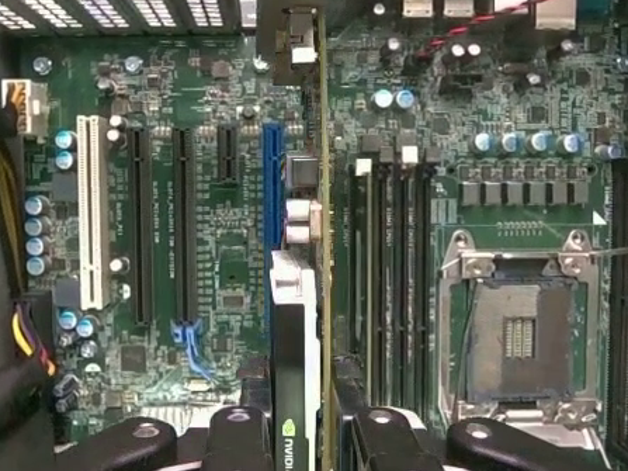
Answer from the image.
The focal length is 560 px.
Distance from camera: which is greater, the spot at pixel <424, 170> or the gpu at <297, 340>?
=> The spot at pixel <424, 170> is deeper.
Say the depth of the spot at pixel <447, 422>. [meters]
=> It's roughly 0.271 m from the lens.
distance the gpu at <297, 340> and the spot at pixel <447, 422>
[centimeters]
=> My estimate is 16.4 cm.
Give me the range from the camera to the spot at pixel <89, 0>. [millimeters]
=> Roughly 194 mm.
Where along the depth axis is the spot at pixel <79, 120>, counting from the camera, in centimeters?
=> The spot at pixel <79, 120> sits about 22.9 cm away.
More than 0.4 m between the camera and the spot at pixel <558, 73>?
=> no
